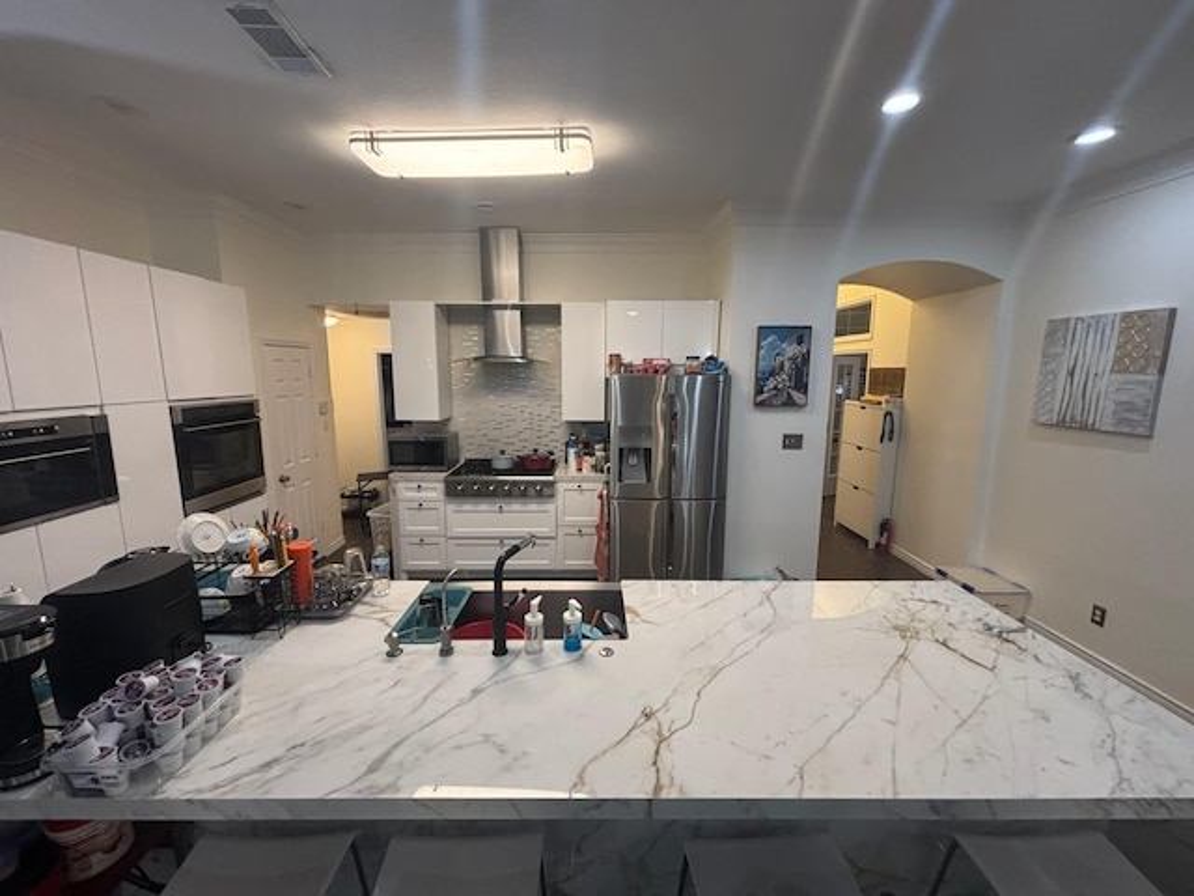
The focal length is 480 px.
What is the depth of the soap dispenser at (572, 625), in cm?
145.0
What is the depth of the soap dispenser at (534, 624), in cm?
144.4
